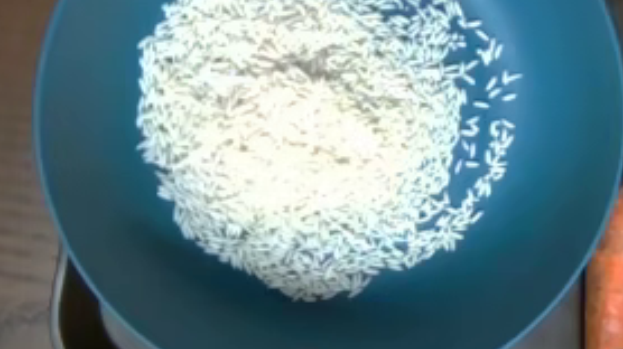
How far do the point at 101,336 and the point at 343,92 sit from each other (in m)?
0.137

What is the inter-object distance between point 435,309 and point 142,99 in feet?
0.465

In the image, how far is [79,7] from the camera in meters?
0.257

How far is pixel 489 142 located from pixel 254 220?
102mm

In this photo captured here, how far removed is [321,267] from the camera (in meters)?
0.311

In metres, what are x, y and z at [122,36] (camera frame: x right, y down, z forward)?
(-0.066, -0.050, 0.278)

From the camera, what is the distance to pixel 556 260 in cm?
27.4

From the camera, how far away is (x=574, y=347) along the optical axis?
32.1cm

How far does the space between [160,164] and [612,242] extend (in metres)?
0.185

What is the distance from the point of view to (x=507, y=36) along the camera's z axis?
0.957 feet

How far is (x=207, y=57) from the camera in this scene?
292 millimetres

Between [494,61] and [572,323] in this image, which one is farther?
[572,323]

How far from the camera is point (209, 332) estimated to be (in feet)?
0.952

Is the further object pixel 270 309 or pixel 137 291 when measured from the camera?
pixel 270 309

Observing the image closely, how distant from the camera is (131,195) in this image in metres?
0.294

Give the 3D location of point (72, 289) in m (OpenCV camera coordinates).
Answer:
(-0.090, 0.044, 0.310)

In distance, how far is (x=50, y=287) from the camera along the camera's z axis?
1.025ft

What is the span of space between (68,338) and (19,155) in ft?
0.242

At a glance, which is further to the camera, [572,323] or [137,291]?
[572,323]

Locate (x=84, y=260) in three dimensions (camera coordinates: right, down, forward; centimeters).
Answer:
(-7.4, 2.8, 26.8)

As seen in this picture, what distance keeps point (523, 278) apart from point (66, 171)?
0.560 ft
